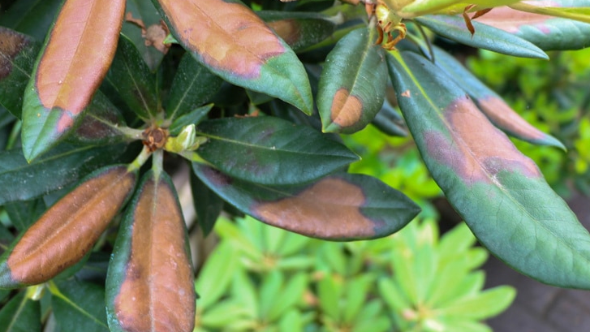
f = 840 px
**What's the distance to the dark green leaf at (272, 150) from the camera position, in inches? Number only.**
16.6

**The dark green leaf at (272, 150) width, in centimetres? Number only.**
3.4

